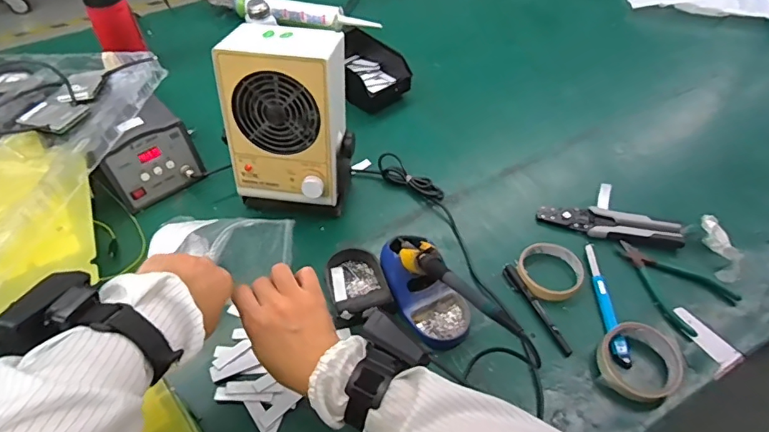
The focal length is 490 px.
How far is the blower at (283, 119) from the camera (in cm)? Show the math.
Endpoints: (277, 24), (294, 209)
Actual size: about 25.5 cm
Size in pixels = sqrt((294 - 277)^2 + (209 - 24)^2) = 186 px
Depth = focal length * actual size / size in pixels = 490 * 25.5 / 186 = 67.2 cm
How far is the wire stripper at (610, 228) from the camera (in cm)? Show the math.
Endpoints: (536, 212), (685, 238)
Actual size: about 22.1 cm
Size in pixels = sqrt((685 - 536)^2 + (238 - 212)^2) = 151 px
Depth = focal length * actual size / size in pixels = 490 * 22.1 / 151 = 71.7 cm
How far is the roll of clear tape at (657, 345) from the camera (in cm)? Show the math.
Endpoints: (596, 362), (684, 362)
Actual size: about 10.3 cm
Size in pixels = 684 - 596 = 88 px
Depth = focal length * actual size / size in pixels = 490 * 10.3 / 88 = 57.4 cm
